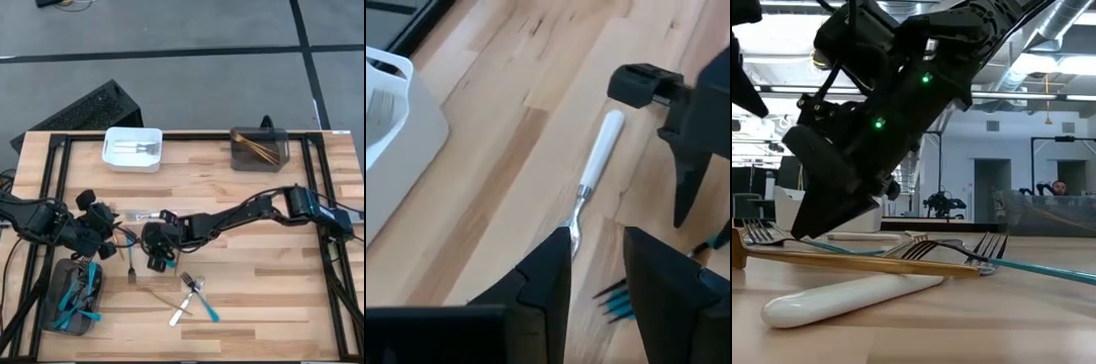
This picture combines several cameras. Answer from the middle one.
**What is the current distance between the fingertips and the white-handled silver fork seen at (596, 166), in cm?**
18.1 centimetres

